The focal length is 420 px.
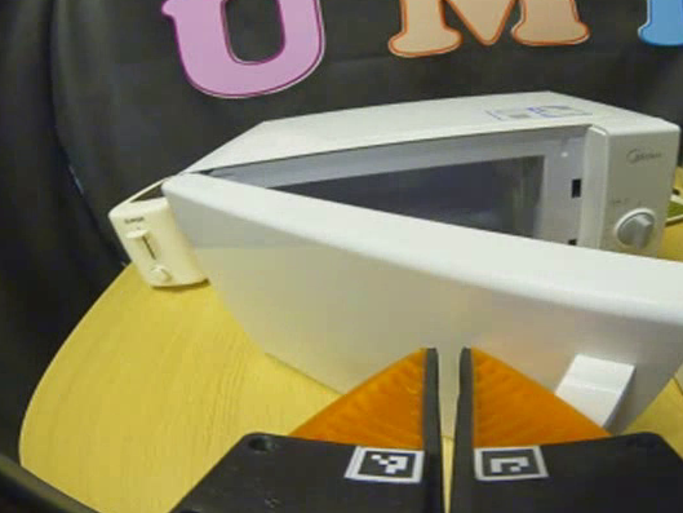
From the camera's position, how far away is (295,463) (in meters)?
0.080

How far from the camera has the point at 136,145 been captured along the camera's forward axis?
707 mm

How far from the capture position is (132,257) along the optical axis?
553mm

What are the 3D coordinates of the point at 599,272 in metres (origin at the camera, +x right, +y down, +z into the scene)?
(0.080, 0.008, 0.111)

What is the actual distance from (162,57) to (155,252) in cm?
38.8

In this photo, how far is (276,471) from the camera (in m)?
0.077

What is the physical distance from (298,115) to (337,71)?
0.106 metres

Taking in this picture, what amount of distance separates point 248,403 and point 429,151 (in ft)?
0.976

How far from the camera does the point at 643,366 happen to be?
4.27 inches

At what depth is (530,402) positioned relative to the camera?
10.4 centimetres

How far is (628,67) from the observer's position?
1.744 feet

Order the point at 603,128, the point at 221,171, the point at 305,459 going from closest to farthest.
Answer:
1. the point at 305,459
2. the point at 603,128
3. the point at 221,171

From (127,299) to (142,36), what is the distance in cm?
49.9

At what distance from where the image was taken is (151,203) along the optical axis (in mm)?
529

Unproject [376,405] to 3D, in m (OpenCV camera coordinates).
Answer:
(0.008, 0.048, 0.111)

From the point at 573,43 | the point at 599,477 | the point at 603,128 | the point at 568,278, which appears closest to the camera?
the point at 599,477

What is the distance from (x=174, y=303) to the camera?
0.555 meters

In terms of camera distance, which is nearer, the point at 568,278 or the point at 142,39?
the point at 568,278

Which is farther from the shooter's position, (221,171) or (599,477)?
(221,171)

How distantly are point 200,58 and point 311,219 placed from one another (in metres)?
0.601

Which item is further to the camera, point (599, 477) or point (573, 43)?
point (573, 43)

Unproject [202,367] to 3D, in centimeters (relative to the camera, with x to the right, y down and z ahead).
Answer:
(-15.7, 13.7, 41.9)

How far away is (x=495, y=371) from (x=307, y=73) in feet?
2.050
